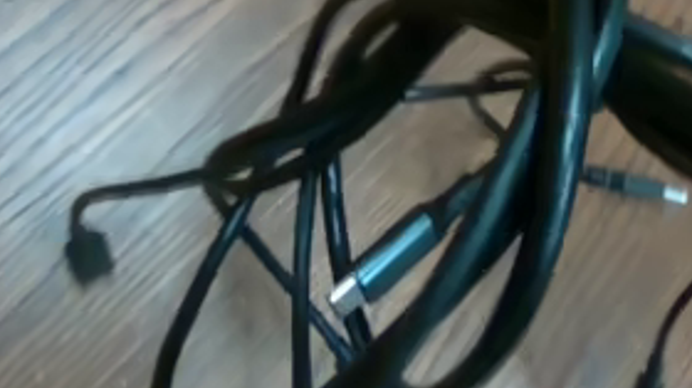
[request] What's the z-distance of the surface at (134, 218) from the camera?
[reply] About 314 mm
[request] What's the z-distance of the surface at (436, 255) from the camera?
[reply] About 345 mm
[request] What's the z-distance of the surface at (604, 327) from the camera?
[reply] About 367 mm
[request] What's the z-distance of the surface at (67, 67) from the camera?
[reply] About 313 mm
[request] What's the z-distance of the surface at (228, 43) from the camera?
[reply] About 332 mm
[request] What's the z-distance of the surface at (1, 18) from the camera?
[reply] About 309 mm
